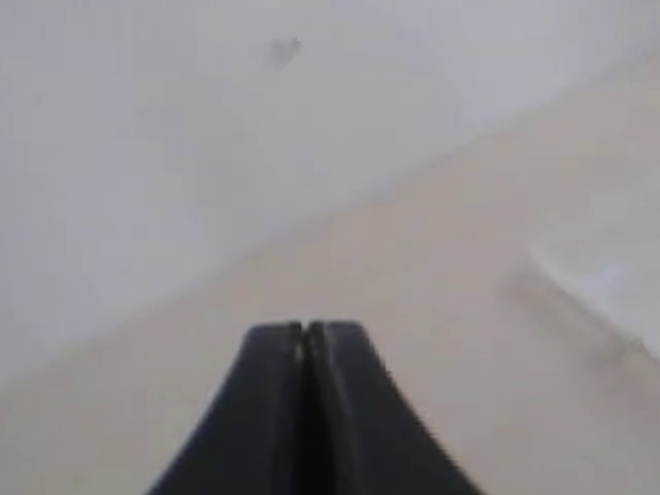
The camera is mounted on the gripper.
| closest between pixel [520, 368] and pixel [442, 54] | Pixel [520, 368]. |
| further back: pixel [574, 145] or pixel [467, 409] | Pixel [574, 145]. |
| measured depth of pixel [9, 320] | 0.68 meters. |
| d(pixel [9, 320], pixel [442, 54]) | 0.34 meters. |
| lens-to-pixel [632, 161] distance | 0.63 meters. |
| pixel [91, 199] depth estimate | 0.66 meters. |
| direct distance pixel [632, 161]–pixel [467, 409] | 0.22 meters. |
